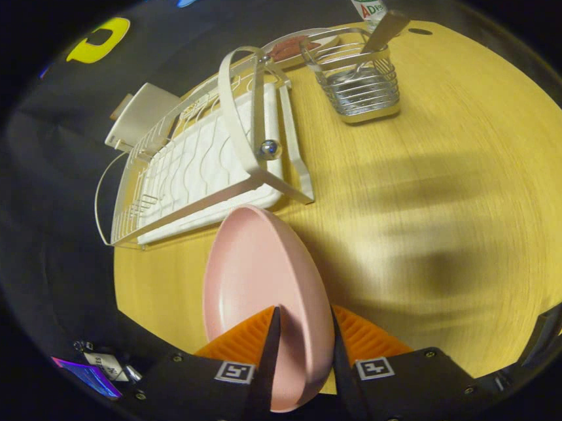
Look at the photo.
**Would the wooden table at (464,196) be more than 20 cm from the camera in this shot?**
no

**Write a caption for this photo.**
A gripper with orange fingers holds a pink dish beside a white dish rack on a wooden table.

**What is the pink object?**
It is a pink plate or shallow bowl.

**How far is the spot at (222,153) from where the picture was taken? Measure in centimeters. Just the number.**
30.8

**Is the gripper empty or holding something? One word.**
Holding

